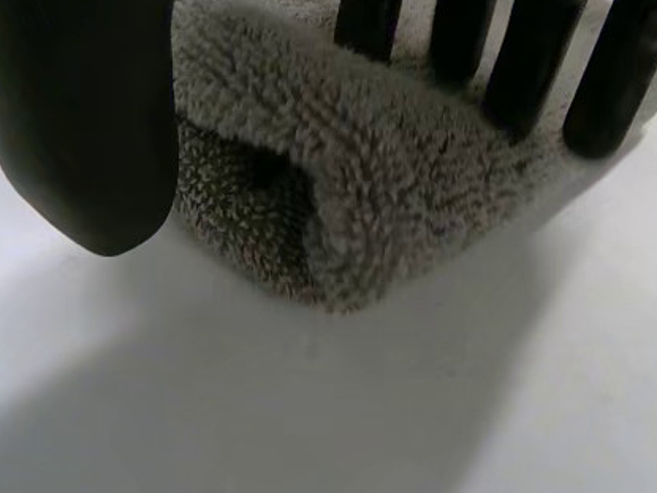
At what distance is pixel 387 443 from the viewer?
0.123 metres

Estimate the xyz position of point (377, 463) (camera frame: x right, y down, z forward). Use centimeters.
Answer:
(0.9, 4.1, 12.0)

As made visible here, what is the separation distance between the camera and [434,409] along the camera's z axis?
0.131 meters

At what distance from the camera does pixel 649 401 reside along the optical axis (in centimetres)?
15.1

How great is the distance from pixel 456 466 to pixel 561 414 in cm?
3.2

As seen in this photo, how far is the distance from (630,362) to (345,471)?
0.279 feet

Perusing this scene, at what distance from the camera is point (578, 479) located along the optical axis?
13.1 cm

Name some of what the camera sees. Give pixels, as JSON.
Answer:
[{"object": "folded towel", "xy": [353, 189]}]

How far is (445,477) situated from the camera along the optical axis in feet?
0.400

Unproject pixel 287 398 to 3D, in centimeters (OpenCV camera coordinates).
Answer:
(-0.8, 2.9, 12.3)

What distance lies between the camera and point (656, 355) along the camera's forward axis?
0.161 metres

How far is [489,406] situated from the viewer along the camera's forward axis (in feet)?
0.444

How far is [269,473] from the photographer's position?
0.114 m
